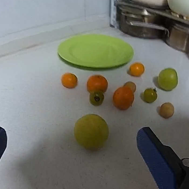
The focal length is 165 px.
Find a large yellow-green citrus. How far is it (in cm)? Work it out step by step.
Location: (91, 131)
Edges: (81, 146), (100, 116)
Size in pixels = √((100 − 81)² + (146 − 116)²) = 36 px
Actual size ≈ 4.9 cm
Depth = focal length × actual size ÷ size in pixels = 165 × 4.9 ÷ 36 = 22.5 cm
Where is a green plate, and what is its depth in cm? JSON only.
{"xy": [95, 50], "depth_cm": 49.4}
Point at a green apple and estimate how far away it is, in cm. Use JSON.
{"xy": [168, 78], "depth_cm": 30.9}
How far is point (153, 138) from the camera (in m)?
0.089
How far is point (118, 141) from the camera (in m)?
0.238
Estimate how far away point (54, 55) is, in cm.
48.6
